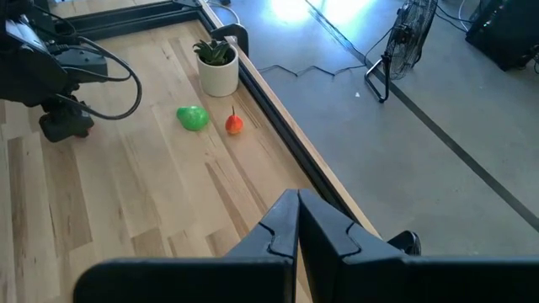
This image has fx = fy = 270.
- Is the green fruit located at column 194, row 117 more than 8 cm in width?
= Nope.
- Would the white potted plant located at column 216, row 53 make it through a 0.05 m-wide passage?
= Nope.
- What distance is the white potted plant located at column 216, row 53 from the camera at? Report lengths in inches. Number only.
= 19.3
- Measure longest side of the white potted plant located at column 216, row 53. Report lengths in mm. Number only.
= 101
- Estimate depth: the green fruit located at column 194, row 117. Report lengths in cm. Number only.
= 48.0
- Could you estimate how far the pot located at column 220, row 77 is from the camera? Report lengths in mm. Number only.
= 496
